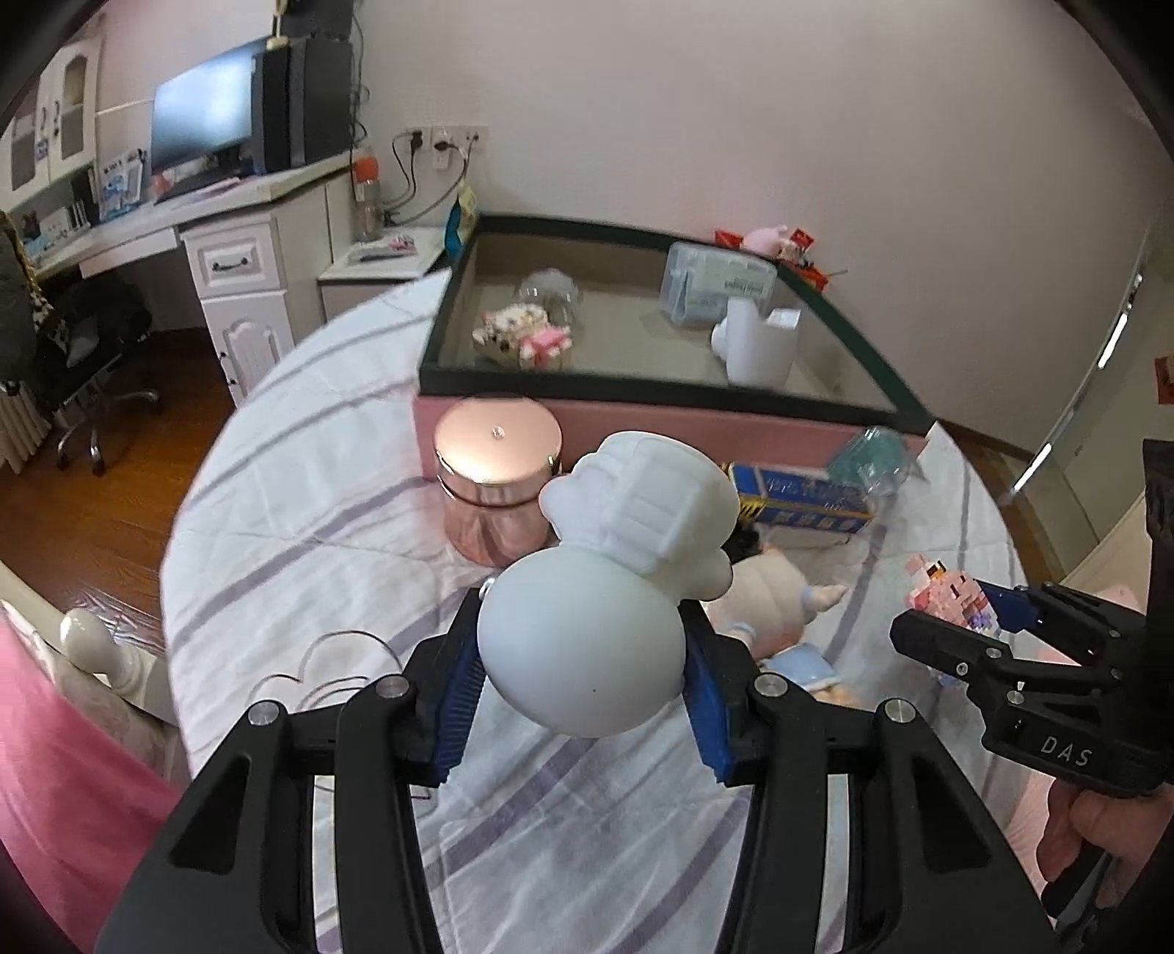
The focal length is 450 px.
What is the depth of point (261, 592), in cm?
14.3
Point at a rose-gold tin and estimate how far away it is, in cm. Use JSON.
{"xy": [499, 448], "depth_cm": 15.1}
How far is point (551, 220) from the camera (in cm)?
32.4
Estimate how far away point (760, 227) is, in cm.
120.8
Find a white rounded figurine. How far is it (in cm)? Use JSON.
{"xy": [580, 634], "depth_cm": 8.3}
